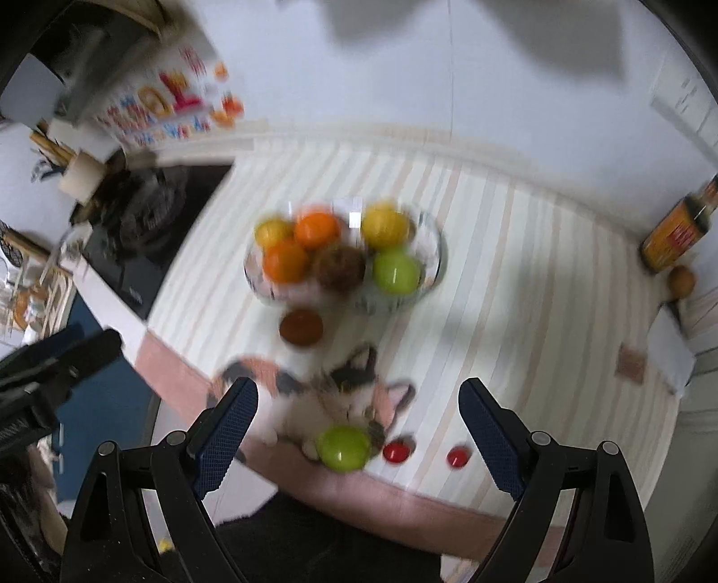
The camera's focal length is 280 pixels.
The estimated depth of the spot at [435, 135] from the camera is 374 millimeters.
The estimated depth of the spot at [287, 418] from the camera is 334 millimeters.
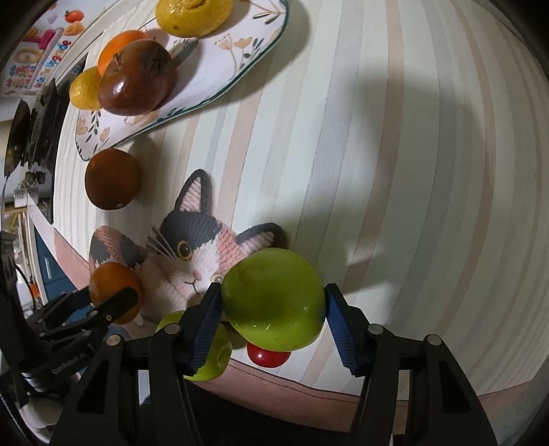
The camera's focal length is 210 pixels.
The estimated depth of the spot at [102, 316] from the camera is 114 millimeters.
The estimated depth of the spot at [314, 149] from the camera is 120 millimeters.
